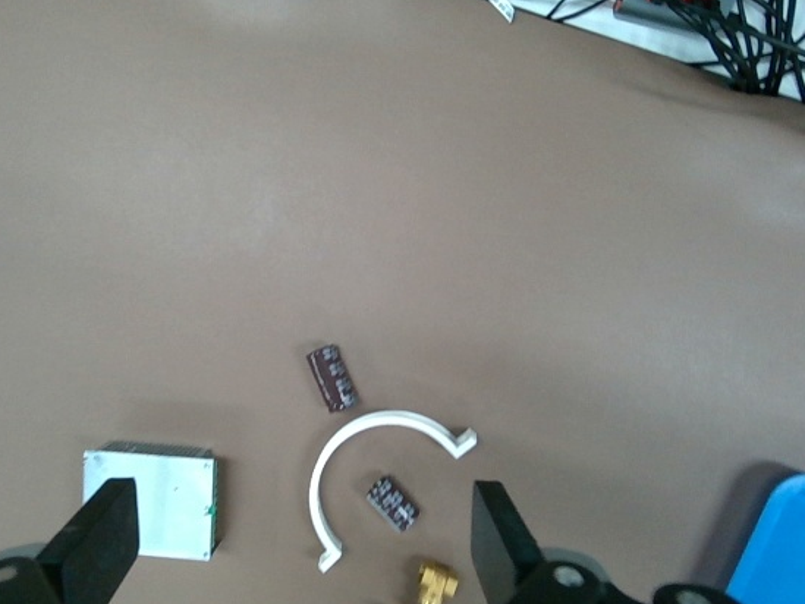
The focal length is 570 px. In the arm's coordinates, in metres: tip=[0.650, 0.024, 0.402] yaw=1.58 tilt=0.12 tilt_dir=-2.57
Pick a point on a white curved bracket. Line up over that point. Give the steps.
White curved bracket: at (389, 418)
Spot straight below the gripper: (357, 363)
Gap right in the image: about 0.031 m
Gap up in the image: about -0.053 m
Image right, in the arm's axes = (cos(yaw), sin(yaw)) = (cos(1.58), sin(1.58)) = (-0.009, 1.000)
Image up, in the arm's axes = (-sin(yaw), cos(yaw)) = (-1.000, -0.009)
Move = gap right * image right + gap up * image up = 0.031 * (-0.009, 1.000) + (-0.053) * (-1.000, -0.009) = (0.053, 0.031) m
New position = tip + move = (0.650, 0.024) + (0.053, 0.031) = (0.703, 0.055) m
Length of the move = sqrt(0.053^2 + 0.031^2) = 0.061 m
Lined up already (within 0.02 m)? 0.061 >= 0.02, so no
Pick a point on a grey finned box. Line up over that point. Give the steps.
Grey finned box: at (178, 477)
Spot straight below the gripper: (357, 363)
Gap right in the image: about -0.173 m
Gap up in the image: about -0.104 m
Image right, in the arm's axes = (cos(yaw), sin(yaw)) = (cos(1.58), sin(1.58)) = (-0.009, 1.000)
Image up, in the arm's axes = (-sin(yaw), cos(yaw)) = (-1.000, -0.009)
Move = gap right * image right + gap up * image up = -0.173 * (-0.009, 1.000) + (-0.104) * (-1.000, -0.009) = (0.106, -0.172) m
New position = tip + move = (0.650, 0.024) + (0.106, -0.172) = (0.756, -0.148) m
Length of the move = sqrt(0.106^2 + (-0.172)^2) = 0.202 m
Lined up already (within 0.02 m)? 0.202 >= 0.02, so no
